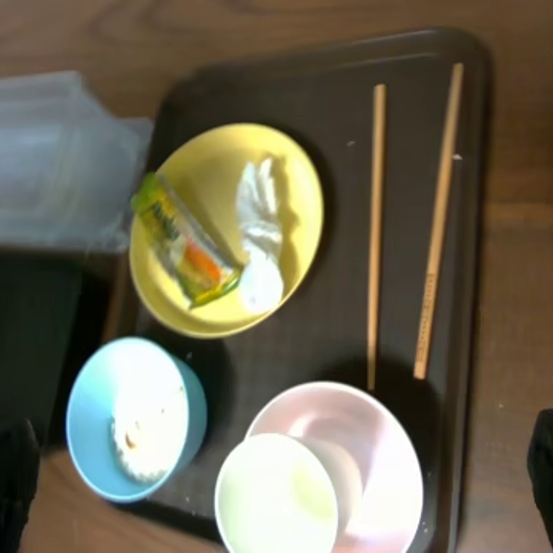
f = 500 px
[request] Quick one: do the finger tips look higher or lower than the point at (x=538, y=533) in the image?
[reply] higher
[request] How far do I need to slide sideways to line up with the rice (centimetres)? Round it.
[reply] 10 cm to the left
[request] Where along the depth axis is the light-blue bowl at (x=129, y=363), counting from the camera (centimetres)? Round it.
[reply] roughly 41 cm
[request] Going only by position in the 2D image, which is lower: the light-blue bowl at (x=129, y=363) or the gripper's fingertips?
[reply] the gripper's fingertips
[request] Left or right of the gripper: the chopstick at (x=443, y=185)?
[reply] right
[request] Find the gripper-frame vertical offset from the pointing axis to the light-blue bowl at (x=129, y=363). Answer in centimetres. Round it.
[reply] 17 cm down
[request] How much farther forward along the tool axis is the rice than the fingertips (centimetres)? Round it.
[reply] roughly 26 cm
